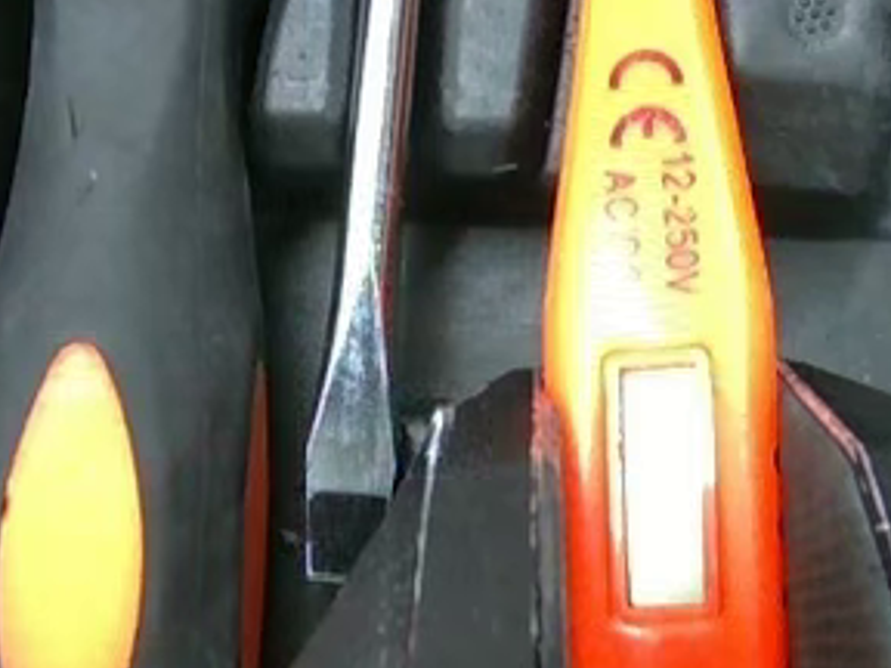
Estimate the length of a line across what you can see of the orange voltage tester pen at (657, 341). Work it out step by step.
Physical span ≈ 1.7 cm
Opposite edges: (541, 347), (773, 336)
Span in the image = √((773 - 541)² + (347 - 336)²) = 232 px
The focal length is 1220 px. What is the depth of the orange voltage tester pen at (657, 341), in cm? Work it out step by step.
Depth = focal length · physical span / span in the image = 1220 · 1.7 / 232 = 8.9 cm
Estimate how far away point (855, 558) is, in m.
0.070
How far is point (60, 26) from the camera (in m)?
0.096
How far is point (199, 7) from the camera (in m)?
0.097
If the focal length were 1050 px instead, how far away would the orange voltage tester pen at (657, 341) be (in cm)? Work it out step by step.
Depth = focal length · physical span / span in the image = 1050 · 1.7 / 232 = 7.7 cm
